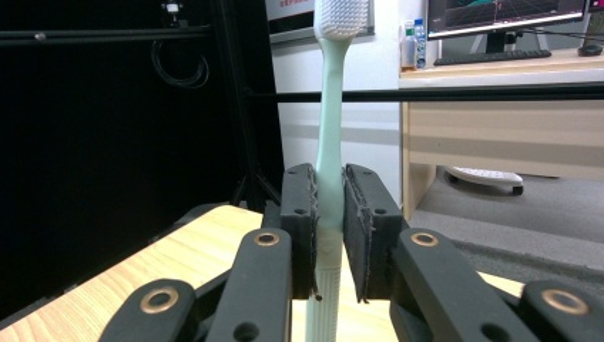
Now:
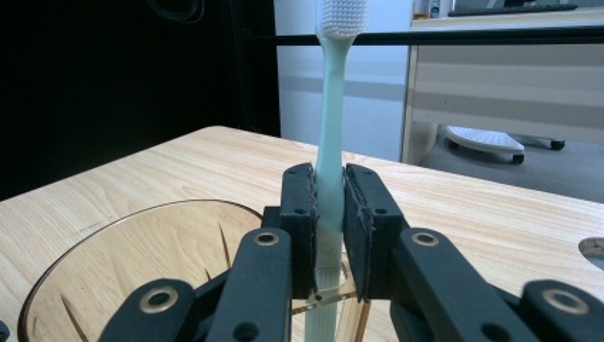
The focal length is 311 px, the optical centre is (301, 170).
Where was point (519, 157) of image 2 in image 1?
[518, 188]
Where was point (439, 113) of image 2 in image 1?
[435, 155]
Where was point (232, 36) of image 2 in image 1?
[235, 95]
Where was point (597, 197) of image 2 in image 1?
[599, 227]
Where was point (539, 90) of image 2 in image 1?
[525, 132]
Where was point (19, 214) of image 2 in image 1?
[64, 317]
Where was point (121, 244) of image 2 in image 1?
out of view
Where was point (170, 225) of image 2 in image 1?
out of view
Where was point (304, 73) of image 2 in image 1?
[304, 121]
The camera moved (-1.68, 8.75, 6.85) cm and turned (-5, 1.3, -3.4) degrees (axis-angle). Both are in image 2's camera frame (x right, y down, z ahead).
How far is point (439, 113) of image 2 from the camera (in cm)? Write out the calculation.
In image 1: (435, 155)
Lens distortion: small
Without the rotation = (435, 155) rotated by (5, -1.3, 3.4) degrees = (429, 136)
Disparity in y = 136 − 113 = 23 px
Pixels from centre = 136 − 170 = -34 px
Depth = (focal length × move down − pixels from centre × move ahead) / disparity = (311 × 8.75 − (-34) × 6.85) / 23 = (2721.25 − (-232.9)) / 23 = 2954.15 / 23 = 128.4 cm
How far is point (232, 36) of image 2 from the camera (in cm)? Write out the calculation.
In image 1: (235, 95)
Lens distortion: small
Without the rotation = (235, 95) rotated by (5, -1.3, 3.4) degrees = (231, 61)
Disparity in y = 61 − 36 = 25 px
Pixels from centre = 61 − 170 = -109 px
Depth = (focal length × move down − pixels from centre × move ahead) / disparity = (311 × 8.75 − (-109) × 6.85) / 25 = (2721.25 − (-746.65)) / 25 = 3467.9 / 25 = 138.7 cm
